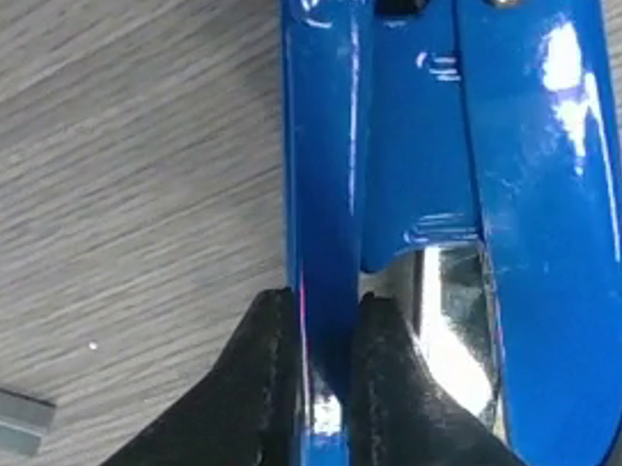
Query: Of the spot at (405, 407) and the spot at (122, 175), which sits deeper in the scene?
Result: spot at (122, 175)
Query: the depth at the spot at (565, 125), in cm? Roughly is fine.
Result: 11
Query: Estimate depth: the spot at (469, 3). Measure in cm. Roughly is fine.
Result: 10
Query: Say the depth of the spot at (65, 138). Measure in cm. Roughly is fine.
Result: 15
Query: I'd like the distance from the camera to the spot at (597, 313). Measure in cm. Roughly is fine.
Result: 13
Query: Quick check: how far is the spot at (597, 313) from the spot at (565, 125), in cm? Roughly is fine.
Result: 3
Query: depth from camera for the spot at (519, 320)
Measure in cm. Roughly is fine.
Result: 13
